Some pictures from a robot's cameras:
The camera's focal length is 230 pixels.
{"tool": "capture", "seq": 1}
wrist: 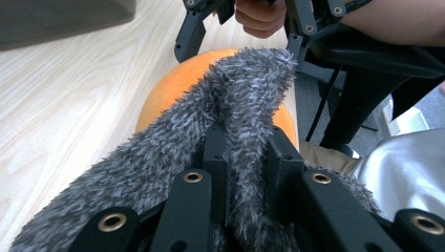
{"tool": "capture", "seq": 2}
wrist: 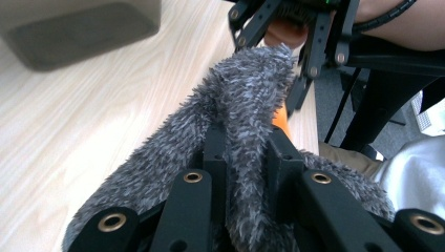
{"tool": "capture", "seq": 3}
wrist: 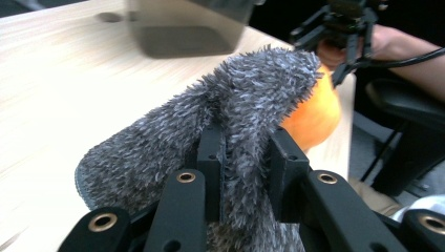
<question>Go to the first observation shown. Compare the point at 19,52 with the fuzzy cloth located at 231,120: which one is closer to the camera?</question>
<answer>the fuzzy cloth located at 231,120</answer>
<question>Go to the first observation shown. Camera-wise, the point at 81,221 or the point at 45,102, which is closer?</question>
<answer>the point at 81,221</answer>
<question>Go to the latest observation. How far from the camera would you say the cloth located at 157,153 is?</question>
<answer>roughly 10.5 centimetres</answer>
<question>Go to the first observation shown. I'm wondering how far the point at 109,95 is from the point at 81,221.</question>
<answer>roughly 20.7 centimetres</answer>
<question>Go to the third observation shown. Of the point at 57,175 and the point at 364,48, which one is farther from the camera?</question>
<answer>the point at 364,48</answer>
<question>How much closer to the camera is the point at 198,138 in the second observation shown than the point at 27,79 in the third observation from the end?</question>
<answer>14.0 centimetres</answer>
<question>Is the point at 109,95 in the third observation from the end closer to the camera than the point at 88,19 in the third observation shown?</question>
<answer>yes</answer>
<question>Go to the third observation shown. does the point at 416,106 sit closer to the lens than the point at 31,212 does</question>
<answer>no</answer>
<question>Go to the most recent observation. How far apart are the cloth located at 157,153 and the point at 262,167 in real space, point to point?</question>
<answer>roughly 4.8 centimetres</answer>
